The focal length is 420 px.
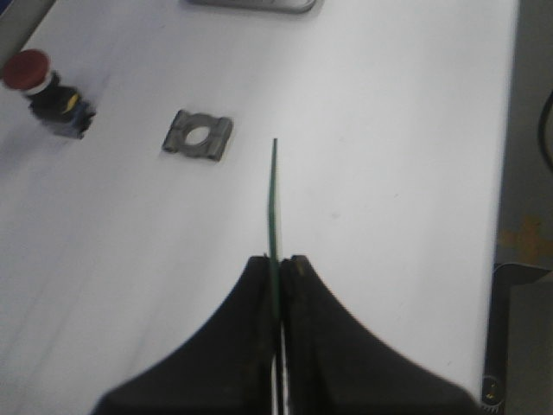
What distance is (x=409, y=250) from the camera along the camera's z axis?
29.9 cm

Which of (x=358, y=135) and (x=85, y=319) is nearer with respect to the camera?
(x=85, y=319)

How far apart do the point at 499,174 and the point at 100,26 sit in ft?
1.366

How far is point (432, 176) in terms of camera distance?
322mm

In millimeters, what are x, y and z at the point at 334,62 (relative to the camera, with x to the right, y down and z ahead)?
(53, -115, 388)

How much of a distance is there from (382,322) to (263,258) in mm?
188

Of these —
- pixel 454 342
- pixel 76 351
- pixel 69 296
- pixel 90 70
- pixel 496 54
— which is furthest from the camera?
pixel 90 70

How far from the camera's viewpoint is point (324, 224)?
318mm

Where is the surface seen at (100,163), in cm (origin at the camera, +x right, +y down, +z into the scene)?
(-15.6, -2.2, 37.6)

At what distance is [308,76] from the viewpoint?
0.385 metres

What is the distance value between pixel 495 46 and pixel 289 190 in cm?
21.9

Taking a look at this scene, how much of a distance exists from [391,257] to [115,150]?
254mm

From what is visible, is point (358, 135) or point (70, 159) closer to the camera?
point (358, 135)

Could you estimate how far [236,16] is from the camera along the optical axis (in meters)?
0.435

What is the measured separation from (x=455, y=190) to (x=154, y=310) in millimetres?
237

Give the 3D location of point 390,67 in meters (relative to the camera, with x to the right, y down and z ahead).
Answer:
(0.100, -0.107, 0.376)

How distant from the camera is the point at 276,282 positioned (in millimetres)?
110

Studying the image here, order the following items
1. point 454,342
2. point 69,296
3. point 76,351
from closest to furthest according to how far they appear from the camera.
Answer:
point 454,342, point 76,351, point 69,296

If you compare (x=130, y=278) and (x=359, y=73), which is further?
(x=359, y=73)

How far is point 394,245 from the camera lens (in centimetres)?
30.3

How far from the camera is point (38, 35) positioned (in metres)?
0.469

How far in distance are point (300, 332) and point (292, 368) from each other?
0.011 meters

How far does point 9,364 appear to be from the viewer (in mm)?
306
